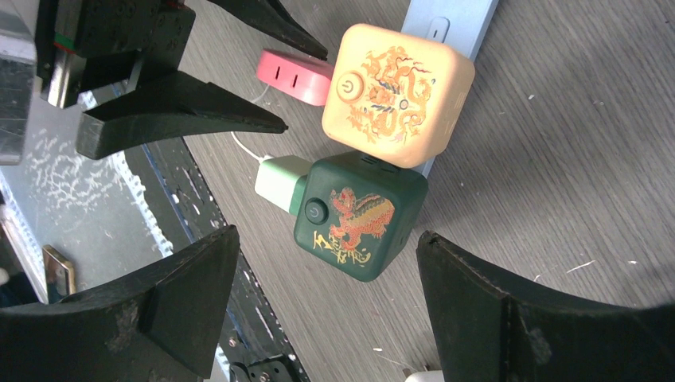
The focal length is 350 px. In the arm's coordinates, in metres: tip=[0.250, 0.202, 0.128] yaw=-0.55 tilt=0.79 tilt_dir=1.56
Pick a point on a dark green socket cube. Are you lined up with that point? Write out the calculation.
Dark green socket cube: pixel (364, 195)
Going straight down, the gripper lands at: (358, 217)
Offset right in the image ≈ 0.003 m
Offset up in the image ≈ 0.012 m
Image right, in the arm's axes = (cos(yaw), sin(yaw)) = (cos(-0.55), sin(-0.55)) = (0.853, -0.523)
Image up, in the arm's axes = (-sin(yaw), cos(yaw)) = (0.523, 0.853)
Move = offset right × image right + offset up × image up = 0.003 × (0.853, -0.523) + 0.012 × (0.523, 0.853) = (0.009, 0.009) m
Goal = tip + move = (0.250, 0.202) + (0.009, 0.009) = (0.259, 0.211) m
Length of the move = √(0.009² + 0.009²) = 0.013 m
Lined up (within 0.02 m)? 0.013 < 0.02, so yes
